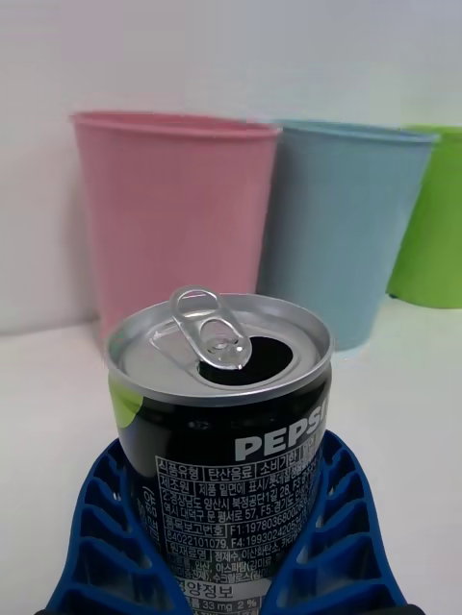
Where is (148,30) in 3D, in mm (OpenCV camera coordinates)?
(-73, -251, 336)

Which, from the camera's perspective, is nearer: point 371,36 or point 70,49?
point 70,49

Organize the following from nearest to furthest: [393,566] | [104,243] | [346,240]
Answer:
[393,566], [104,243], [346,240]

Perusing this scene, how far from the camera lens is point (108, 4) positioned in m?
0.315

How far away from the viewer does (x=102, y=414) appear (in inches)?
13.01

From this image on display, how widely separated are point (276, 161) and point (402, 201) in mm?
126

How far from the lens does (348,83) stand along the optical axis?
1.493 ft

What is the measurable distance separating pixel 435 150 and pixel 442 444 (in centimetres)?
34.5

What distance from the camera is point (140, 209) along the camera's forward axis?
266mm

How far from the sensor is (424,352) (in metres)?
0.452

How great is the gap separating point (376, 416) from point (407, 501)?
88mm

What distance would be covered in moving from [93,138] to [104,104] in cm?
12.7

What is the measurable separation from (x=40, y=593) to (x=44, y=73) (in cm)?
37.8

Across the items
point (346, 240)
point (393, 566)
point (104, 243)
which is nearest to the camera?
point (393, 566)

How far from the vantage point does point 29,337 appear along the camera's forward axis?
41.6cm

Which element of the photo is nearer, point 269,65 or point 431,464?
point 431,464

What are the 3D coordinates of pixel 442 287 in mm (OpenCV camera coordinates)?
(299, -31, 528)

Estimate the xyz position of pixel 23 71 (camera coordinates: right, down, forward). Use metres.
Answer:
(-0.171, -0.198, 0.310)

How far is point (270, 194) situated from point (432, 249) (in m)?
0.264

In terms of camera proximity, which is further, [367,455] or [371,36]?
[371,36]

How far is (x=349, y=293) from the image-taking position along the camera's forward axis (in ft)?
1.293

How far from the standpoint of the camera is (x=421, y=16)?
1.504 ft

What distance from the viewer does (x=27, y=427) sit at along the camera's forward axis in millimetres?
312
